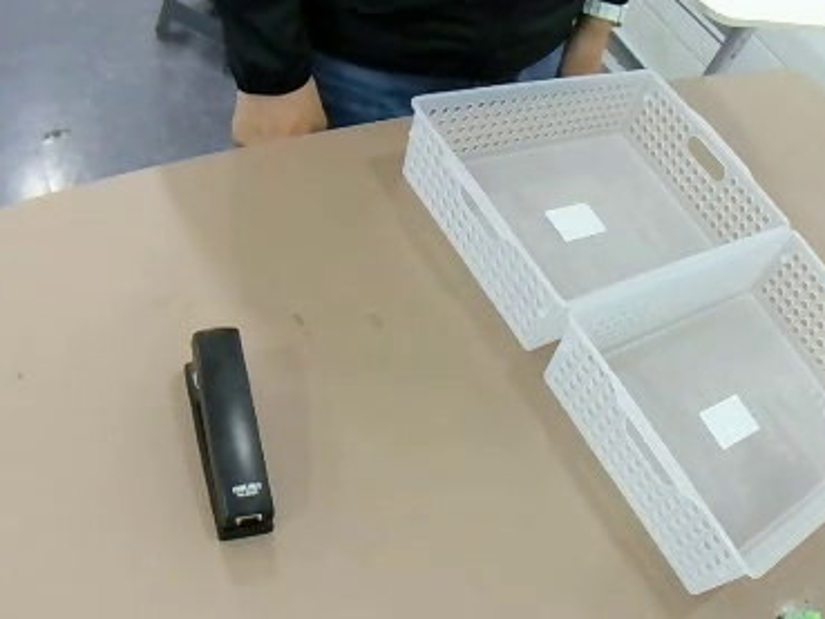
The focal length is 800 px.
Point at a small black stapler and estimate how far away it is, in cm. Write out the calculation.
Location: (220, 392)
Endpoints: (207, 332), (249, 535)
Size in pixels = √((249 - 207)² + (535 - 332)²) = 207 px
Actual size ≈ 11.8 cm
Distance from the camera = focal length · actual size / size in pixels = 800 · 11.8 / 207 = 45.6 cm
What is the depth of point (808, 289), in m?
0.685
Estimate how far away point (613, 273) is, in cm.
67.2
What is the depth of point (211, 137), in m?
1.729
